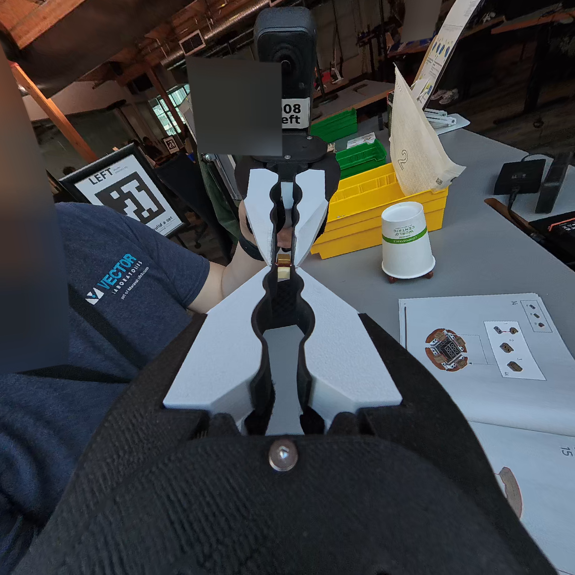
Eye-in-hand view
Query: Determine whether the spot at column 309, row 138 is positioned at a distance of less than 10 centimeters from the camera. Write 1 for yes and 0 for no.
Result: 0
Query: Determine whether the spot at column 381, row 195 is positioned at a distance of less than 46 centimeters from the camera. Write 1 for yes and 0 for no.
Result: 0
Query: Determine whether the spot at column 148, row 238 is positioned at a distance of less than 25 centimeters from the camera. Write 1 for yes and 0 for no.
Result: 0
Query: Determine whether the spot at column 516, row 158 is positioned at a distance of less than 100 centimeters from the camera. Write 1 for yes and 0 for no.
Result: 1
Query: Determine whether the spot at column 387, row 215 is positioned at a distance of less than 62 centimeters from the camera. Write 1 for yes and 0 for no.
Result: 1
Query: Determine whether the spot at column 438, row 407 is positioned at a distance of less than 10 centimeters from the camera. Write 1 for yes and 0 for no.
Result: 1
